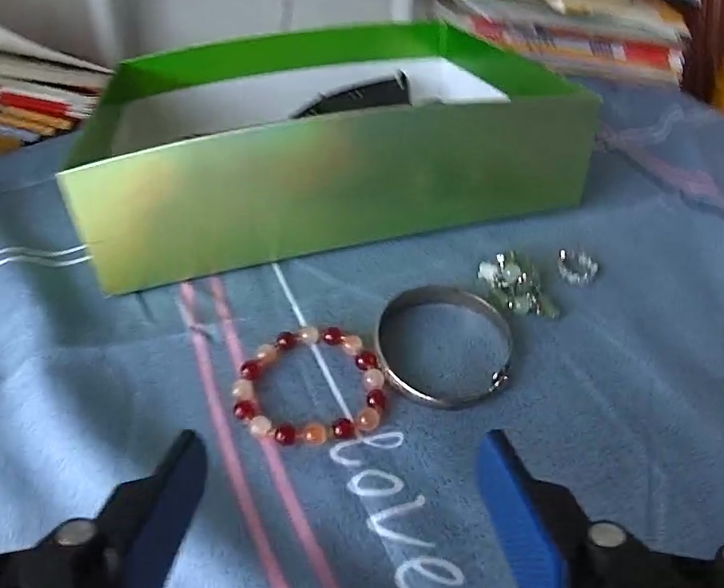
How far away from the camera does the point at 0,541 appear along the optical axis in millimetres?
126

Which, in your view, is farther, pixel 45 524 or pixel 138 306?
pixel 138 306

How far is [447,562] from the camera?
134 millimetres

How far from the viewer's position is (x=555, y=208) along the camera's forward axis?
10.81 inches

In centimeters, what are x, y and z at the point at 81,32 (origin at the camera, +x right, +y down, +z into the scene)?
(-32.4, -31.3, 44.9)

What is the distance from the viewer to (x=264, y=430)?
6.65 inches

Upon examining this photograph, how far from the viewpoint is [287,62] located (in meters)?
0.363

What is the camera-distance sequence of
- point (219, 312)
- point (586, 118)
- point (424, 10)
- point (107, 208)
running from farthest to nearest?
1. point (424, 10)
2. point (586, 118)
3. point (219, 312)
4. point (107, 208)

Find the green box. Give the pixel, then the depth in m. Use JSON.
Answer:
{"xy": [332, 199], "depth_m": 0.227}

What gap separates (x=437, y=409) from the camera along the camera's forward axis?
0.583 ft

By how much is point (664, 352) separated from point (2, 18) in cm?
68.8

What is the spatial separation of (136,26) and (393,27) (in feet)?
1.078

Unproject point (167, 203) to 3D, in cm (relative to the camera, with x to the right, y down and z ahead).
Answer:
(-8.5, -4.0, 20.1)

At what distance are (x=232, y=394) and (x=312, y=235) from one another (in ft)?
0.301

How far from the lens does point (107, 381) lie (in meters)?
0.182

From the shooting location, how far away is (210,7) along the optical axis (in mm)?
505

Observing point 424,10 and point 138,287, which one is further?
point 424,10

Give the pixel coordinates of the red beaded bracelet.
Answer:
[312,384]

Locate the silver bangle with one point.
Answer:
(443,352)

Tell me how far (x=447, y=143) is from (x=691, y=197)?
0.716 feet
